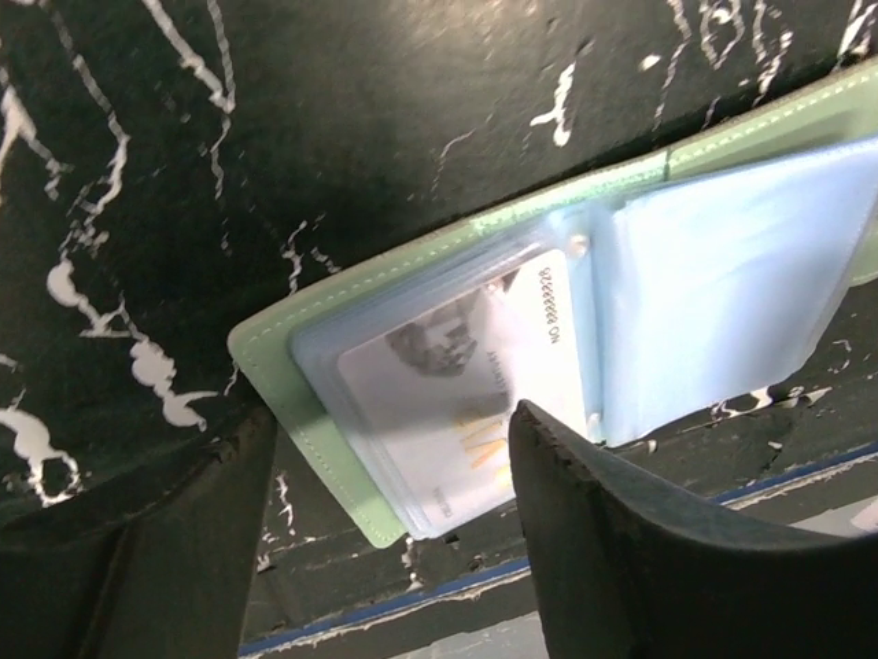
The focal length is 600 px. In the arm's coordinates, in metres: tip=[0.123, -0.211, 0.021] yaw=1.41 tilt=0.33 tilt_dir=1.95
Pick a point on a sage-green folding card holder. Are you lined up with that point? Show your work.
Sage-green folding card holder: at (832, 113)
Spot straight below the gripper: (389, 405)
Gap right in the image ≈ 0.100 m
Gap up in the image ≈ 0.065 m
Image right, in the arm's axes = (cos(yaw), sin(yaw)) = (cos(1.41), sin(1.41)) = (0.160, 0.987)
Image up, in the arm's axes = (-sin(yaw), cos(yaw)) = (-0.987, 0.160)
Move = gap right × image right + gap up × image up = 0.100 × (0.160, 0.987) + 0.065 × (-0.987, 0.160) = (-0.048, 0.109) m
Goal = tip + move = (0.123, -0.211) + (-0.048, 0.109) = (0.075, -0.102) m
Length of the move = √((-0.048)² + 0.109²) = 0.119 m
Lined up (within 0.02 m)? 0.119 ≥ 0.02, so no
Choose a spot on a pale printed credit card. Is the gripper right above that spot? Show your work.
Pale printed credit card: at (441, 376)
Spot straight below the gripper: (389, 405)
Gap right in the image ≈ 0.011 m
Gap up in the image ≈ 0.013 m
Image right, in the arm's axes = (cos(yaw), sin(yaw)) = (cos(1.41), sin(1.41)) = (0.160, 0.987)
Image up, in the arm's axes = (-sin(yaw), cos(yaw)) = (-0.987, 0.160)
Move = gap right × image right + gap up × image up = 0.011 × (0.160, 0.987) + 0.013 × (-0.987, 0.160) = (-0.011, 0.013) m
Goal = tip + move = (0.123, -0.211) + (-0.011, 0.013) = (0.112, -0.198) m
Length of the move = √((-0.011)² + 0.013²) = 0.017 m
Lined up (within 0.02 m)? 0.017 < 0.02, so yes
